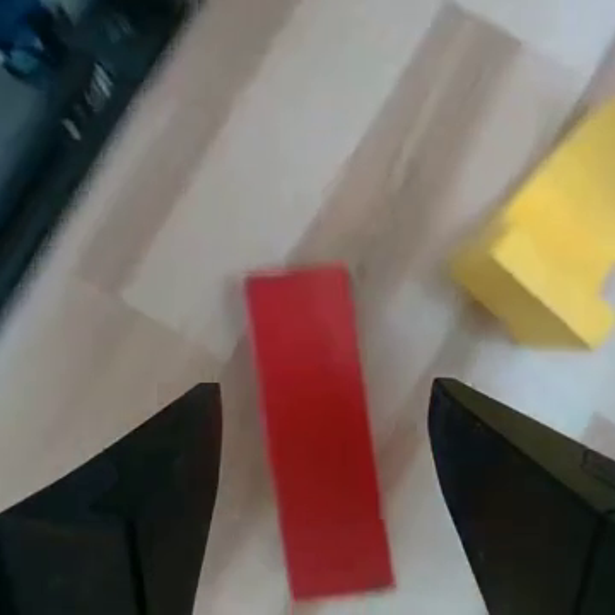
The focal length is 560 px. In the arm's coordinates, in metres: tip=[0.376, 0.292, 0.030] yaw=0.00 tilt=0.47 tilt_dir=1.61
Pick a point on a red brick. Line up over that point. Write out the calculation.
Red brick: pixel (316, 434)
Going straight down, the gripper lands at: (320, 401)
Offset right in the picture ≈ -0.001 m
Offset up in the picture ≈ -0.008 m
Picture right, in the arm's axes = (cos(yaw), sin(yaw)) = (cos(0.00), sin(0.00)) = (1.000, 0.000)
Picture up, in the arm's axes = (-sin(yaw), cos(yaw)) = (0.000, 1.000)
Move = offset right × picture right + offset up × picture up = -0.001 × (1.000, 0.000) + (-0.008) × (0.000, 1.000) = (-0.001, -0.008) m
Goal = tip + move = (0.376, 0.292) + (-0.001, -0.008) = (0.375, 0.284) m
Distance to move = √((-0.001)² + (-0.008)²) = 0.008 m
Lined up already (within 0.02 m)? 0.008 < 0.02, so yes
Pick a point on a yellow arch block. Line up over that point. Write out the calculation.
Yellow arch block: pixel (609, 188)
Going straight down, the gripper lands at: (320, 401)
Offset right in the picture ≈ 0.069 m
Offset up in the picture ≈ 0.050 m
Picture right, in the arm's axes = (cos(yaw), sin(yaw)) = (cos(0.00), sin(0.00)) = (1.000, 0.000)
Picture up, in the arm's axes = (-sin(yaw), cos(yaw)) = (0.000, 1.000)
Move = offset right × picture right + offset up × picture up = 0.069 × (1.000, 0.000) + 0.050 × (0.000, 1.000) = (0.069, 0.050) m
Goal = tip + move = (0.376, 0.292) + (0.069, 0.050) = (0.445, 0.342) m
Distance to move = √(0.069² + 0.050²) = 0.085 m
Lined up already (within 0.02 m)? 0.085 ≥ 0.02, so no
